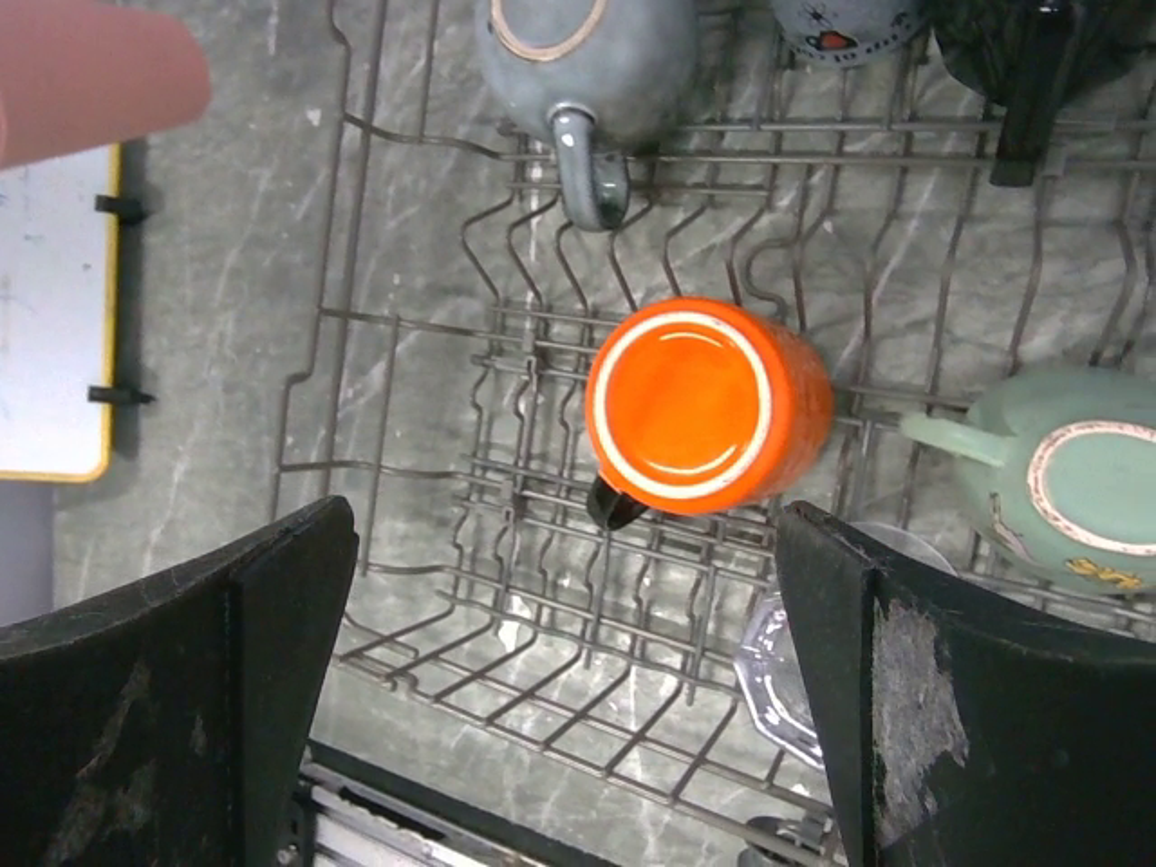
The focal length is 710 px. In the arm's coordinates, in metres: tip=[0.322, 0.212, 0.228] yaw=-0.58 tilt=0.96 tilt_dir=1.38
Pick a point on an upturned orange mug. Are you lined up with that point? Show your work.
Upturned orange mug: pixel (708, 403)
Going straight down, the gripper lands at: (743, 471)
Offset right in the picture ≈ -0.015 m
Offset up in the picture ≈ 0.024 m
Picture right, in the arm's axes = (cos(yaw), sin(yaw)) = (cos(-0.58), sin(-0.58)) = (0.836, -0.548)
Picture up, in the arm's axes = (-sin(yaw), cos(yaw)) = (0.548, 0.836)
Move = offset right × picture right + offset up × picture up = -0.015 × (0.836, -0.548) + 0.024 × (0.548, 0.836) = (0.001, 0.028) m
Target = tip + move = (0.322, 0.212) + (0.001, 0.028) = (0.323, 0.240) m
Length of the move = √(0.001² + 0.028²) = 0.028 m
Lined up (within 0.02 m)? 0.028 ≥ 0.02, so no
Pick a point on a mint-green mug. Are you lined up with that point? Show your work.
Mint-green mug: pixel (1084, 474)
Going straight down, the gripper lands at: (743, 471)
Offset right in the picture ≈ 0.107 m
Offset up in the picture ≈ 0.002 m
Picture right, in the arm's axes = (cos(yaw), sin(yaw)) = (cos(-0.58), sin(-0.58)) = (0.836, -0.548)
Picture up, in the arm's axes = (-sin(yaw), cos(yaw)) = (0.548, 0.836)
Move = offset right × picture right + offset up × picture up = 0.107 × (0.836, -0.548) + 0.002 × (0.548, 0.836) = (0.091, -0.057) m
Target = tip + move = (0.322, 0.212) + (0.091, -0.057) = (0.413, 0.155) m
Length of the move = √(0.091² + (-0.057)²) = 0.107 m
Lined up (within 0.02 m)? 0.107 ≥ 0.02, so no
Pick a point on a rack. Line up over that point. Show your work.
Rack: pixel (345, 326)
Going straight down, the gripper lands at: (743, 471)
Offset right in the picture ≈ -0.291 m
Offset up in the picture ≈ 0.077 m
Picture right, in the arm's axes = (cos(yaw), sin(yaw)) = (cos(-0.58), sin(-0.58)) = (0.836, -0.548)
Picture up, in the arm's axes = (-sin(yaw), cos(yaw)) = (0.548, 0.836)
Move = offset right × picture right + offset up × picture up = -0.291 × (0.836, -0.548) + 0.077 × (0.548, 0.836) = (-0.201, 0.224) m
Target = tip + move = (0.322, 0.212) + (-0.201, 0.224) = (0.121, 0.436) m
Length of the move = √((-0.201)² + 0.224²) = 0.301 m
Already lined up (within 0.02 m)? 0.301 ≥ 0.02, so no
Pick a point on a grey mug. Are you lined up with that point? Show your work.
Grey mug: pixel (589, 46)
Going straight down, the gripper lands at: (743, 471)
Offset right in the picture ≈ -0.062 m
Offset up in the picture ≈ 0.165 m
Picture right, in the arm's axes = (cos(yaw), sin(yaw)) = (cos(-0.58), sin(-0.58)) = (0.836, -0.548)
Picture up, in the arm's axes = (-sin(yaw), cos(yaw)) = (0.548, 0.836)
Move = offset right × picture right + offset up × picture up = -0.062 × (0.836, -0.548) + 0.165 × (0.548, 0.836) = (0.039, 0.172) m
Target = tip + move = (0.322, 0.212) + (0.039, 0.172) = (0.361, 0.384) m
Length of the move = √(0.039² + 0.172²) = 0.176 m
Lined up (within 0.02 m)? 0.176 ≥ 0.02, so no
